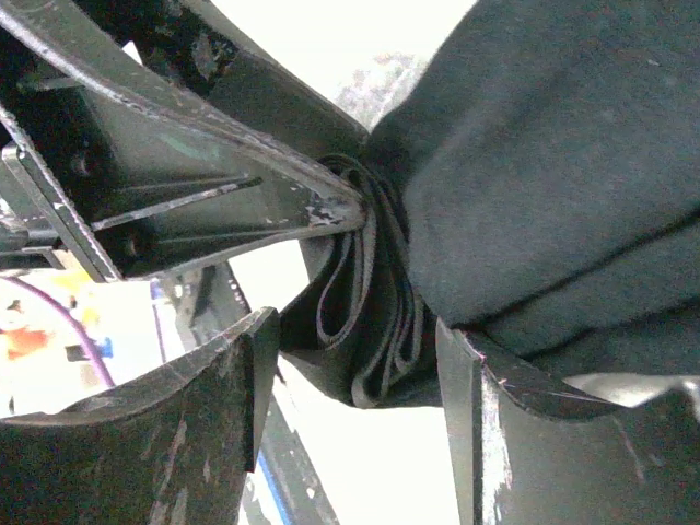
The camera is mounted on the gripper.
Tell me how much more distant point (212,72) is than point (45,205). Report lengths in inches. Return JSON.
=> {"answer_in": 1.3}
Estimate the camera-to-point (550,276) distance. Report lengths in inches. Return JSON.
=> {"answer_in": 4.0}
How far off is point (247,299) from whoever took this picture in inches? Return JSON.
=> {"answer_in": 11.9}
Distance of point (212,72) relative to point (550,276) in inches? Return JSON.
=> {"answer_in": 5.2}
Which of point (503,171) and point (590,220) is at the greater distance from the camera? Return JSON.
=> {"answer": "point (503,171)"}
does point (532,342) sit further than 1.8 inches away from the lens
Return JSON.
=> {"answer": true}
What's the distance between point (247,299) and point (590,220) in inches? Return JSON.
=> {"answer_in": 9.4}
